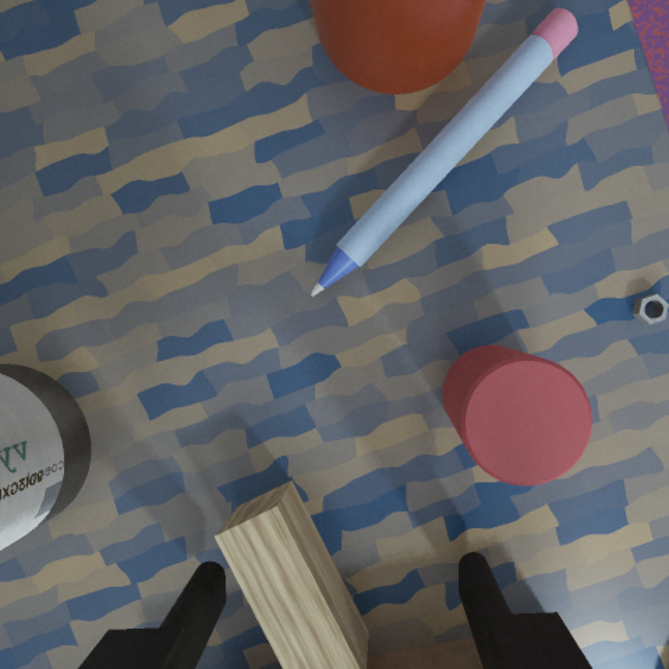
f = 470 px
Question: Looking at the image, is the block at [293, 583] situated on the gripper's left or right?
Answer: left

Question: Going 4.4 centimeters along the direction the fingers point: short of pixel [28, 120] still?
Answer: no

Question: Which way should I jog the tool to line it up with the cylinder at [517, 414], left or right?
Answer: right

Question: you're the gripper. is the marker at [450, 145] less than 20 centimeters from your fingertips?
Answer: yes

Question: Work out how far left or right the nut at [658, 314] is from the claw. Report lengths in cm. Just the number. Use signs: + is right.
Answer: +11.5

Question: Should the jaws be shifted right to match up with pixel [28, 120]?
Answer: no

